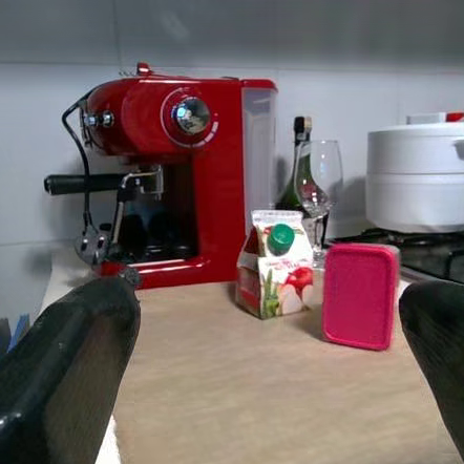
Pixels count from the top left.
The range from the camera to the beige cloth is 33 cm.
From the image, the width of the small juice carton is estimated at 9 cm.
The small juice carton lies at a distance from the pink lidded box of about 12 cm.
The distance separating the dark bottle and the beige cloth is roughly 50 cm.
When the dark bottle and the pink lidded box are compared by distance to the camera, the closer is the pink lidded box.
